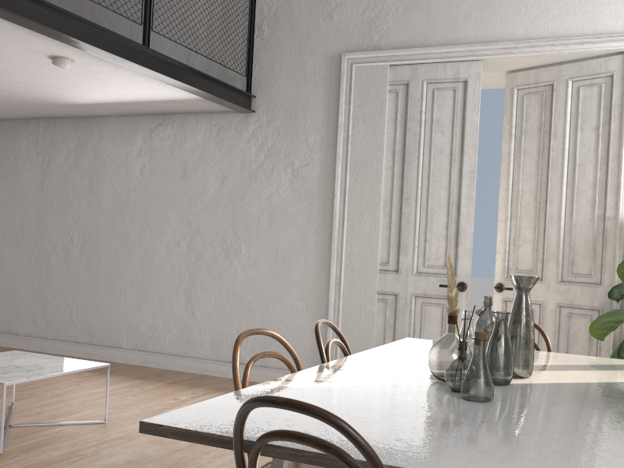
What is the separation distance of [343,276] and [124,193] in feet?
8.23

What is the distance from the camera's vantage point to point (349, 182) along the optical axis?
238 inches

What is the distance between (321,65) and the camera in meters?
6.20

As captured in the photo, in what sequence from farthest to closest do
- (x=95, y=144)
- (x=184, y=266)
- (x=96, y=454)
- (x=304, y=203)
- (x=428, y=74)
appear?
1. (x=95, y=144)
2. (x=184, y=266)
3. (x=304, y=203)
4. (x=428, y=74)
5. (x=96, y=454)

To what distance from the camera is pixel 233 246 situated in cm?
650

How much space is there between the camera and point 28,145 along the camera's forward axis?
7.62 m

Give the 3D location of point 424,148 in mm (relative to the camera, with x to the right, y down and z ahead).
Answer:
(934, -710, 5805)

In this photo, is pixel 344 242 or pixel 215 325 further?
pixel 215 325

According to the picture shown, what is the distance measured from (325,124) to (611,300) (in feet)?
9.06

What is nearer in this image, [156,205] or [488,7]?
[488,7]

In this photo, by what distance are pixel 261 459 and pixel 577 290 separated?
9.27ft

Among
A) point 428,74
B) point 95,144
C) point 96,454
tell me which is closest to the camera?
point 96,454

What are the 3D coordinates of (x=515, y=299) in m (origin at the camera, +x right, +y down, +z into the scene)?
(0.77, 0.25, 2.61)

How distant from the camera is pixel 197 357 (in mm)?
6612

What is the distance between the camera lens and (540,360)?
10.1 feet

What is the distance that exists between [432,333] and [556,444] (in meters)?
4.09

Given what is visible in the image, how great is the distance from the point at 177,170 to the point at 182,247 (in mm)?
747

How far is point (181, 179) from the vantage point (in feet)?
22.2

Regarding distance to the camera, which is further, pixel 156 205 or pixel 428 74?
pixel 156 205

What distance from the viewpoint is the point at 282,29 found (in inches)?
251

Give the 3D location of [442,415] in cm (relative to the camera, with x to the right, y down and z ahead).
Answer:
(36, 50, 191)

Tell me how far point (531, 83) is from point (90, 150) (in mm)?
4368

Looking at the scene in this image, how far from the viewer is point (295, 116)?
247 inches
